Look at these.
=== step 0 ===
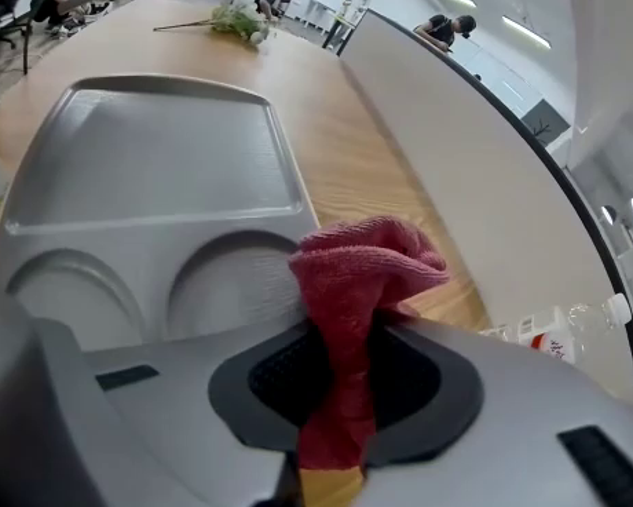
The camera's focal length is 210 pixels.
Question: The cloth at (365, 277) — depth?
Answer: Depth: 0.084 m.

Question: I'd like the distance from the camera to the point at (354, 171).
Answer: The depth is 0.340 m.

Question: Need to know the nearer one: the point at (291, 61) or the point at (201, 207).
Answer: The closer one is the point at (201, 207).

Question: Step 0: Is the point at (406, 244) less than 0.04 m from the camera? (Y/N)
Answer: N

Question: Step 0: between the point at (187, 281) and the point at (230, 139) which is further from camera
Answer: The point at (230, 139) is further away.

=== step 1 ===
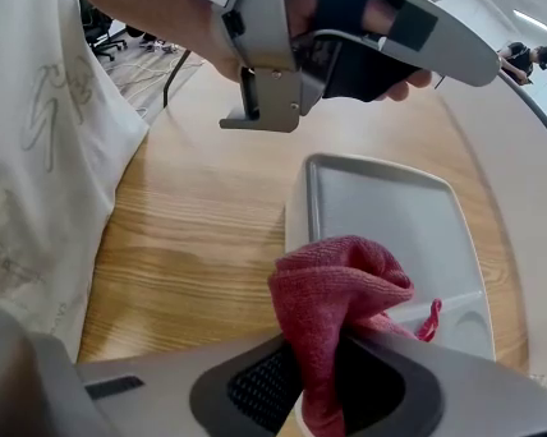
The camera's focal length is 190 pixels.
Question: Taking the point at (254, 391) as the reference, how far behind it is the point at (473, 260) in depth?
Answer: Close to 0.080 m.

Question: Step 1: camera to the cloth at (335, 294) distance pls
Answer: Depth: 0.078 m.

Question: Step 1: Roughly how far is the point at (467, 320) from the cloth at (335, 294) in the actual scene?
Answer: About 0.164 m.

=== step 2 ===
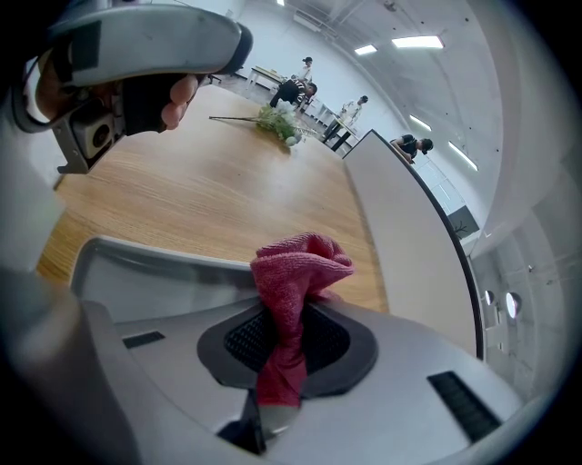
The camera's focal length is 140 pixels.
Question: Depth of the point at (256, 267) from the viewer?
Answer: It's 0.088 m away.

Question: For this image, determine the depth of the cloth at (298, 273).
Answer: 0.084 m.

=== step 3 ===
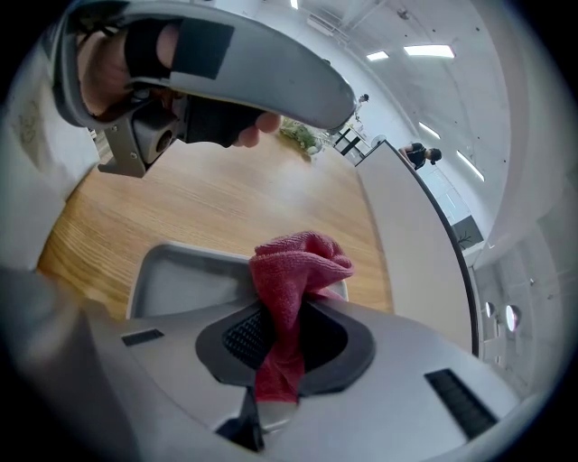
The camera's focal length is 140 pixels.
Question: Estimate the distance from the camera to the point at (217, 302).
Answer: It's about 0.086 m away.

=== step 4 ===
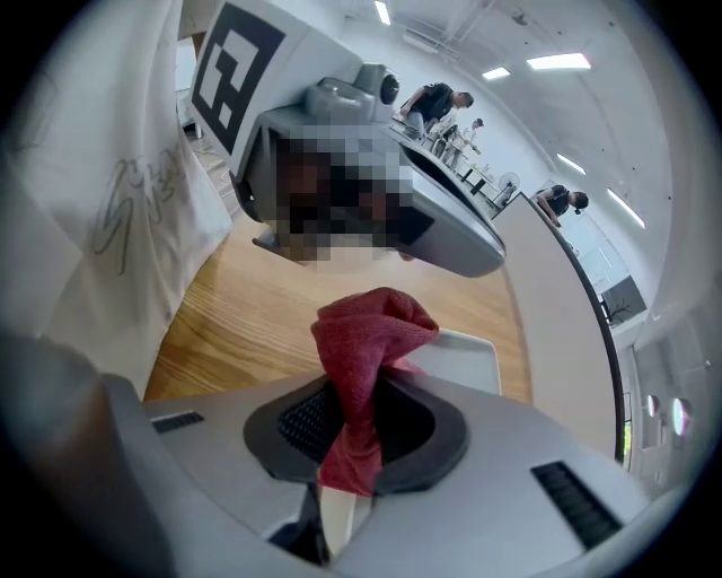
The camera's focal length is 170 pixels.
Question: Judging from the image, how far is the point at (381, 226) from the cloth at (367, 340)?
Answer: Estimated: 0.058 m.

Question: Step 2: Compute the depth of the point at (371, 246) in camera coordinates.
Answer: 0.439 m, roughly.

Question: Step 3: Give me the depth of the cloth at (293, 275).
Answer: Roughly 0.084 m from the viewpoint.

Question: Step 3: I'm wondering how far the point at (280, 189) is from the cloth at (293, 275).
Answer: They're about 0.249 m apart.

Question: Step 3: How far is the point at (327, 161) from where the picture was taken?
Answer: Roughly 0.535 m from the viewpoint.

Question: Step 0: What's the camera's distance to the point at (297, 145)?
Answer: About 0.303 m.

